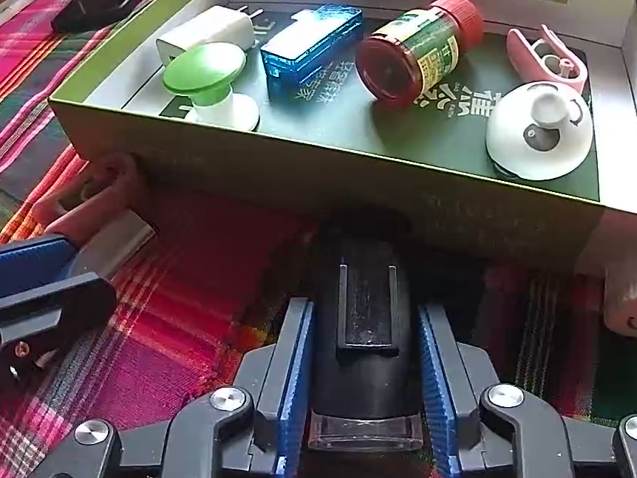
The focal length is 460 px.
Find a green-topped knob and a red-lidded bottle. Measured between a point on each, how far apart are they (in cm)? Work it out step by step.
Green-topped knob: at (208, 79), depth ≈ 15.5 cm
Red-lidded bottle: at (419, 53), depth ≈ 16.5 cm
Difference across the image ≈ 7.8 cm
Depth difference = 16.5 - 15.5 = 1.0 cm
Distance = √(difference across the image² + depth difference²) = √(7.8² + 1.0²) = 7.9 cm
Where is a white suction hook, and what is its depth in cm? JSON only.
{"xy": [541, 131], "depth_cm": 14.7}
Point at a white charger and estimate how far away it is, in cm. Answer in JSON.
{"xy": [205, 31], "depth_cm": 19.9}
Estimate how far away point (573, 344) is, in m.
0.120
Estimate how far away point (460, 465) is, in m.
0.068
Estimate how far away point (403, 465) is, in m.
0.103
